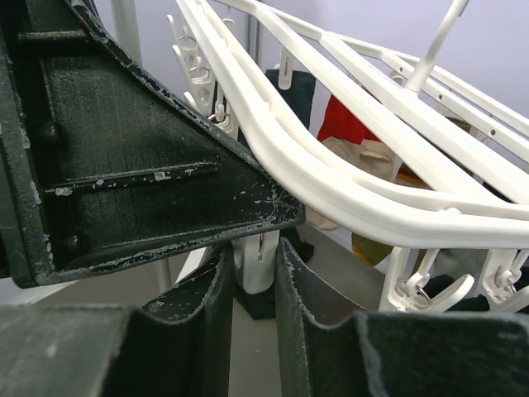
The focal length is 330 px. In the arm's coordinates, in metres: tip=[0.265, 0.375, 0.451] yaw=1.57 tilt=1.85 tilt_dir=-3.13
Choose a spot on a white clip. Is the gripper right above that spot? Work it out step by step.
White clip: at (258, 252)
Going straight down, the gripper lands at: (256, 245)
Offset right in the picture ≈ 0.000 m
Offset up in the picture ≈ -0.018 m
Picture right, in the arm's axes = (cos(yaw), sin(yaw)) = (cos(1.57), sin(1.57)) = (0.001, 1.000)
Picture up, in the arm's axes = (-sin(yaw), cos(yaw)) = (-1.000, 0.001)
Move = offset right * picture right + offset up * picture up = 0.000 * (0.001, 1.000) + (-0.018) * (-1.000, 0.001) = (0.018, 0.000) m
Target = tip + move = (0.265, 0.375) + (0.018, 0.000) = (0.283, 0.375) m
Distance to move = sqrt(0.018^2 + 0.000^2) = 0.018 m
Lined up (within 0.02 m)? 0.018 < 0.02, so yes
